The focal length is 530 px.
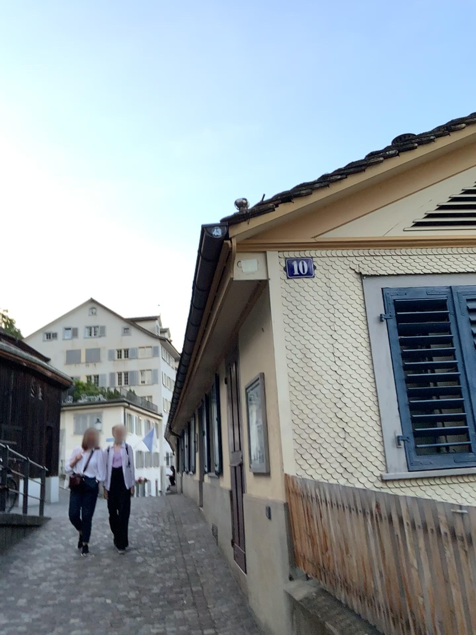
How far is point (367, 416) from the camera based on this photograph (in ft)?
11.7

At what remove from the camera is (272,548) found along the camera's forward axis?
3.44m

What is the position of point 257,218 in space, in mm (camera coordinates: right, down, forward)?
(147, -652, 3736)

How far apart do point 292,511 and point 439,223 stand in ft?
7.69

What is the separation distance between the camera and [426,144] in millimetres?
3965

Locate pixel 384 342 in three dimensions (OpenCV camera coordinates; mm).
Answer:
(1033, 221, 3711)

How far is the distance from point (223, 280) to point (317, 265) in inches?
30.2

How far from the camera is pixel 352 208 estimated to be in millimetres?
4020

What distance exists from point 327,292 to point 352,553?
6.21 ft

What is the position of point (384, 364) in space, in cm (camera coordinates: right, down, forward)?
(102, 37, 367)

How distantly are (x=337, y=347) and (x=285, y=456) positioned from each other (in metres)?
0.83

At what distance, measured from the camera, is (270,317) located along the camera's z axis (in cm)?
369

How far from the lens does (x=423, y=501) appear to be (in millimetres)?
1745

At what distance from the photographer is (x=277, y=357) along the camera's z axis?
361 cm

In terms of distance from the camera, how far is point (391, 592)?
1.96 meters

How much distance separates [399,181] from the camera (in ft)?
13.5

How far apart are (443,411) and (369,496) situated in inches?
73.6
